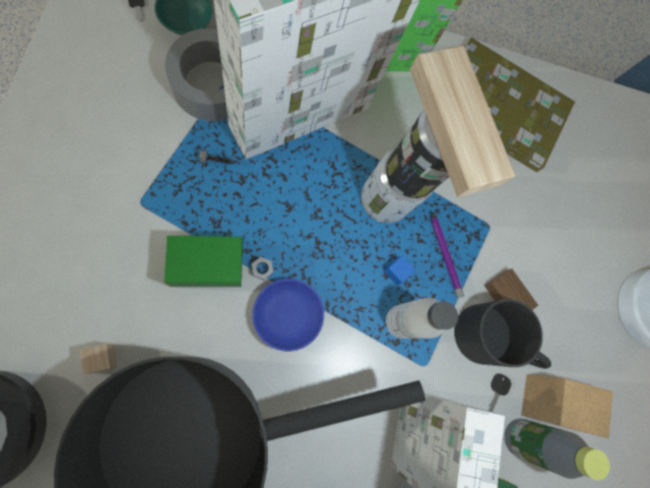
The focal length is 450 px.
Input: What's the range from the camera to the key at pixel [499, 388], in cm?
Output: 62.0 centimetres
Input: distance camera the cube at pixel [399, 270]
Report lengths in cm.
Output: 60.8 centimetres
Input: depth check: the spot at pixel [287, 479] beyond the spot at pixel [223, 45]?
Output: Yes
Input: The spot at pixel [586, 39] and the spot at pixel [315, 239]: which one is nearer to the camera?
Output: The spot at pixel [315, 239]
Input: For this image, determine the depth of the bowl at pixel [287, 314]. Report lengths in cm.
Output: 59.7 centimetres
Input: If I'm looking through this camera, how far away is the spot at pixel [194, 481], in cm?
Output: 54.0 centimetres
Input: Estimate the camera's range to the spot at pixel [126, 80]. Report lengths in cm.
Output: 63.7 centimetres
